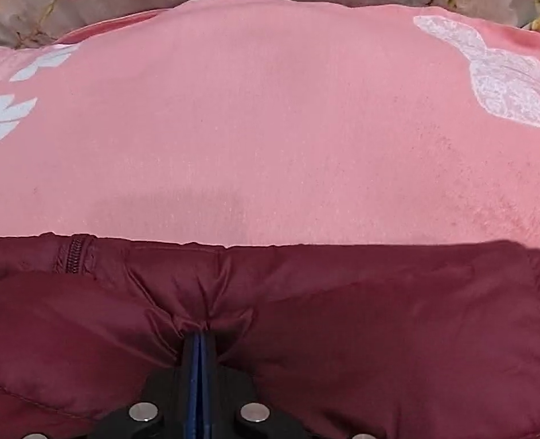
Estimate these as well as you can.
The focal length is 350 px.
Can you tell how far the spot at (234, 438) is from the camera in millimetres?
68 millimetres
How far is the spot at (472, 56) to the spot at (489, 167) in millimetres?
233 millimetres
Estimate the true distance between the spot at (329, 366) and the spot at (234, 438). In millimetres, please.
43 millimetres
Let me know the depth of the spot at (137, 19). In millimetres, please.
463 millimetres
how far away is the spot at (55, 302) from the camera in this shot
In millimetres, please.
112 millimetres
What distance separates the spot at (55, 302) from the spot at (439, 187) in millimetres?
216 millimetres
